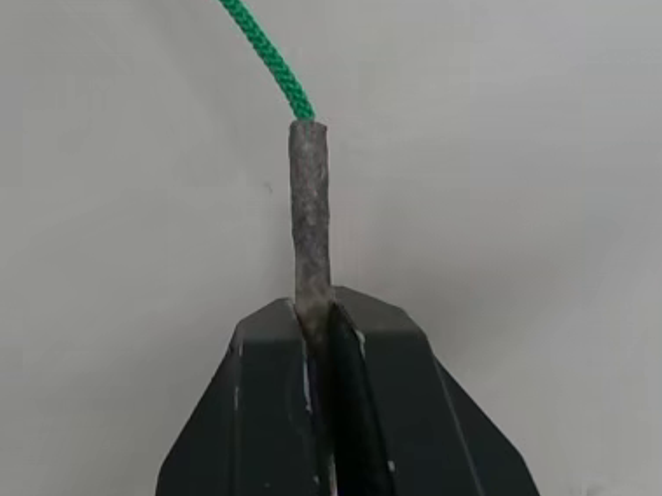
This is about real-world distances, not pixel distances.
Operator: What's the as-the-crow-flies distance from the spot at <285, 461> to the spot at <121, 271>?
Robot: 6.0 cm
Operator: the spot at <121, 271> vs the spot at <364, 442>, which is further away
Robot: the spot at <121, 271>
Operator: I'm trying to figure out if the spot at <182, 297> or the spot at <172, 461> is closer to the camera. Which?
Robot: the spot at <172, 461>
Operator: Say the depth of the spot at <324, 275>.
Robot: 9.2 cm
